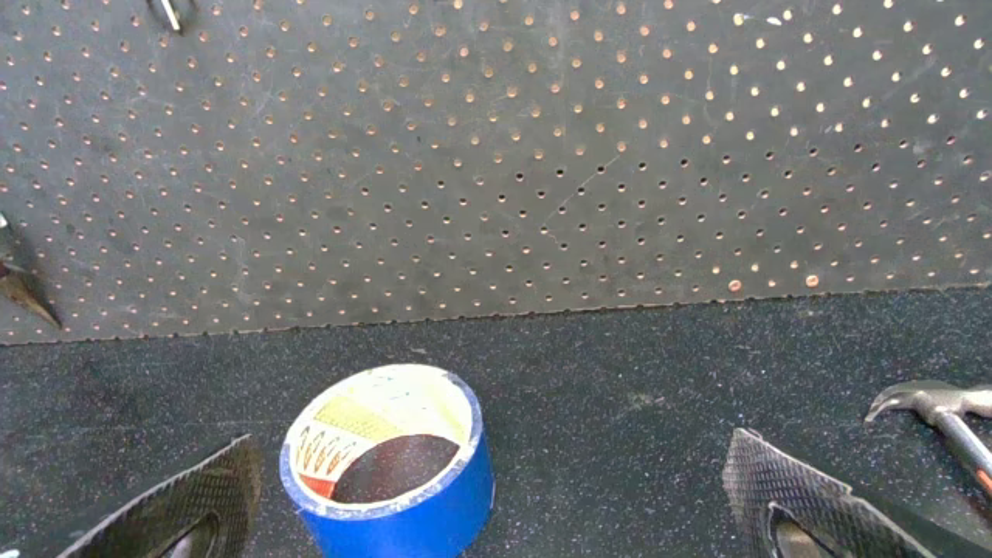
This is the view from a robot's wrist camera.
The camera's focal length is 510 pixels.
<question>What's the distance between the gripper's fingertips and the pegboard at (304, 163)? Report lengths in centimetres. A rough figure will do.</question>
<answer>about 28 cm</answer>
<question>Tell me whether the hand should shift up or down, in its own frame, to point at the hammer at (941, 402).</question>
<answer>down</answer>
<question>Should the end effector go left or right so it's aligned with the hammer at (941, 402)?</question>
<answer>right</answer>
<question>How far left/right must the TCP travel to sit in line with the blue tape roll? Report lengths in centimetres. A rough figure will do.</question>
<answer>3 cm to the left</answer>
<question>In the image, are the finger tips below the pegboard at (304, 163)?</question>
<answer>yes</answer>
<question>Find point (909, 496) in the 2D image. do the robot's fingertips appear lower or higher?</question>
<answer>higher</answer>
